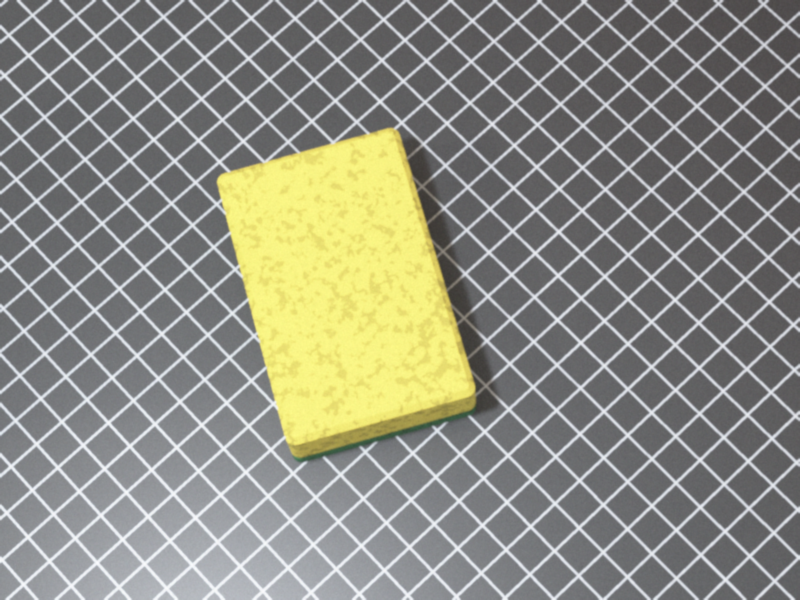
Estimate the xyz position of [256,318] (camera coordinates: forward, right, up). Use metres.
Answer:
(0.667, -0.046, -0.006)

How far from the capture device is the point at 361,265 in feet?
2.196

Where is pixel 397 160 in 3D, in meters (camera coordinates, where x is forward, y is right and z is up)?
(0.680, -0.001, 0.046)

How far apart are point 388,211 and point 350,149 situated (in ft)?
0.083

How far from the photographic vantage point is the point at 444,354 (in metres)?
0.659

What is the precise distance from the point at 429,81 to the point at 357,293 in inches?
3.67

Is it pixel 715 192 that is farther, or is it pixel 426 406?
pixel 715 192

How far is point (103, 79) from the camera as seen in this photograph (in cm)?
72.4

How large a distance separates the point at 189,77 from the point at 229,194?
0.064 m

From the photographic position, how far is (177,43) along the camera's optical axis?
72.7 centimetres

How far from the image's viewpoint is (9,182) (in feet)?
2.341

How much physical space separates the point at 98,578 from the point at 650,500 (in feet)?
0.593

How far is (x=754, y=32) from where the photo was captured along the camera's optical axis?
0.718m

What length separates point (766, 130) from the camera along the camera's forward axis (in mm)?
706

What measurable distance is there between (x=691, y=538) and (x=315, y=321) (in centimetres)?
14.0

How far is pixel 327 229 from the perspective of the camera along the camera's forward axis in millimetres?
674

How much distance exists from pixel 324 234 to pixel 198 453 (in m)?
0.084

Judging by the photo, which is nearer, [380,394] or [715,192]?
[380,394]

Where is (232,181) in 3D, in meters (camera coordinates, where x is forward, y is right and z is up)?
(0.680, -0.055, 0.039)

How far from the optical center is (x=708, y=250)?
0.694 metres
